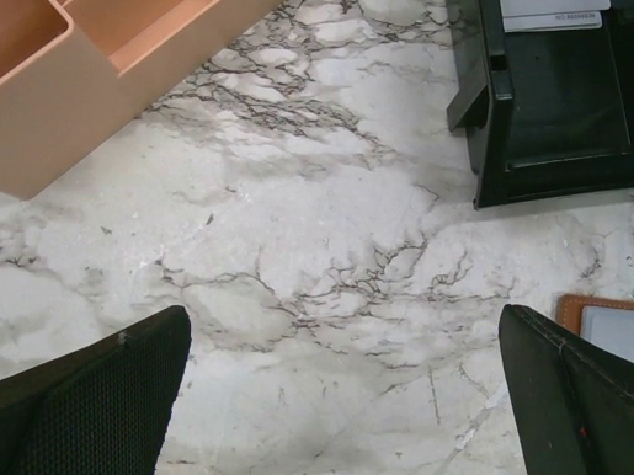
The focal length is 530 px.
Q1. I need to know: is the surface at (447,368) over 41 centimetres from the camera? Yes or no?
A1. No.

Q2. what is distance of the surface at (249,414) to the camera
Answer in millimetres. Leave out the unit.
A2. 288

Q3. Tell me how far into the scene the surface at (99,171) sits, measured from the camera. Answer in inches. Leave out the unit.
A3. 12.0

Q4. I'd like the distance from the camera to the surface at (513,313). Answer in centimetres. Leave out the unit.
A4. 13.3

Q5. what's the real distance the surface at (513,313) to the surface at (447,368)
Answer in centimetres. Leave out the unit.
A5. 16.6

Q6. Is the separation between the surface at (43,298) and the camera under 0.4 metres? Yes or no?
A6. Yes.

